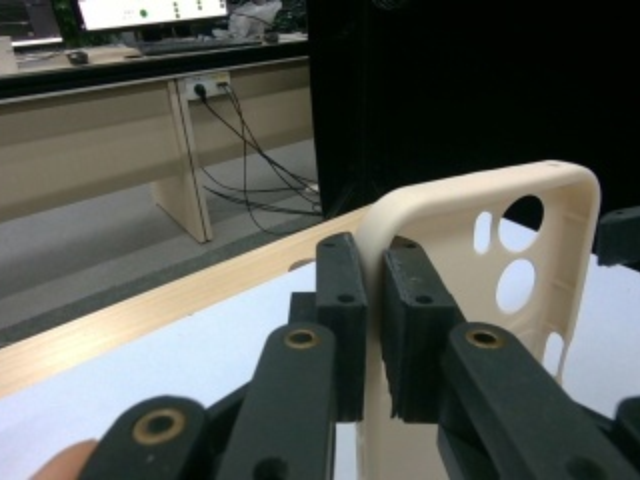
**Question:** Depth check: is the spot at 53,301 in front of the spot at 143,209 from the camera's point of view? Write 1 for yes and 0 for no.
**Answer:** 1

**Question:** Measure the straight-line distance from the spot at 143,209 to the spot at 415,307. Tell me briefly.
**Answer:** 232.4 centimeters or so.

**Question:** Estimate the camera's range to the spot at 415,307. Tell me briefly.
**Answer:** 7.4 centimeters, roughly.

**Question:** Give me the depth of the spot at 301,243. Answer in a sentence.
**Answer:** I'd estimate 57.8 centimeters.

